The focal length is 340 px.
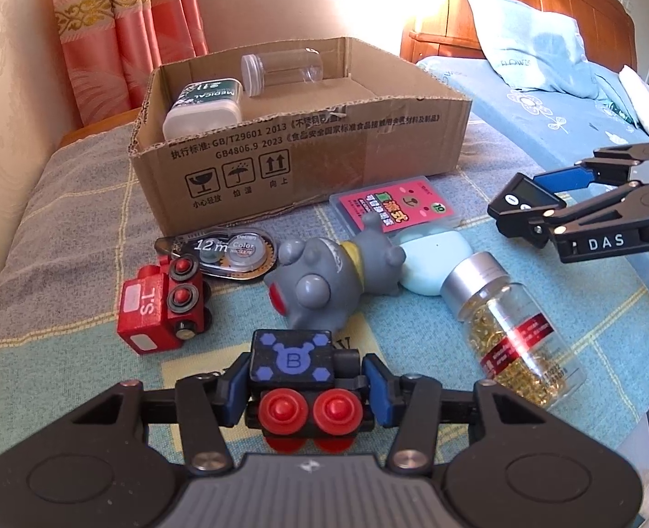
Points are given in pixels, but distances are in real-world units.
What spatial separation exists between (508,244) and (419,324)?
0.368 feet

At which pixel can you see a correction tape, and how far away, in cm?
[227,251], 21.1 cm

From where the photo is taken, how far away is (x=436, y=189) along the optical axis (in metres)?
0.262

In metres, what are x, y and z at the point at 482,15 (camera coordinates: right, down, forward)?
(0.531, -0.824, 0.815)

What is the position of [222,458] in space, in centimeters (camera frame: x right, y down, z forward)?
(-2.0, 3.9, 5.9)

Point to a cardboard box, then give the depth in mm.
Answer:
(314, 164), 228 mm

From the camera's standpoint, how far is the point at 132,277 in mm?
212

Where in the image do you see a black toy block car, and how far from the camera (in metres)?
[300,375], 0.126 metres

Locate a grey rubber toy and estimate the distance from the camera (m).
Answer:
(327, 274), 0.169 m

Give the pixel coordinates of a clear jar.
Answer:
(282, 70)

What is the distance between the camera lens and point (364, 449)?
14.7cm

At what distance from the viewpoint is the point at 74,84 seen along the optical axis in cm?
39.4

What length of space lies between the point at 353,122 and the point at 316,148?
3.0cm

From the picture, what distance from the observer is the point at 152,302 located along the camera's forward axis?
166 millimetres

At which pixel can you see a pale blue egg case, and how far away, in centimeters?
(433,265), 19.7 centimeters

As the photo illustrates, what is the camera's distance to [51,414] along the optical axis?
14.1 cm

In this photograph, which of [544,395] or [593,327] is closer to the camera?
[544,395]

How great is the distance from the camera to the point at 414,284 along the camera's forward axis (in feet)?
0.649

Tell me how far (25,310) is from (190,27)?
2.319 ft

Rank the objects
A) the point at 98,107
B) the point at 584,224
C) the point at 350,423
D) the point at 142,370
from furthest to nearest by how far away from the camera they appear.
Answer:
the point at 98,107, the point at 142,370, the point at 584,224, the point at 350,423

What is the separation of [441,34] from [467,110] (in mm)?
967

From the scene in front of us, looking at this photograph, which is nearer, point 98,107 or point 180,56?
point 98,107

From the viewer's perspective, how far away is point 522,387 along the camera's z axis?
133mm
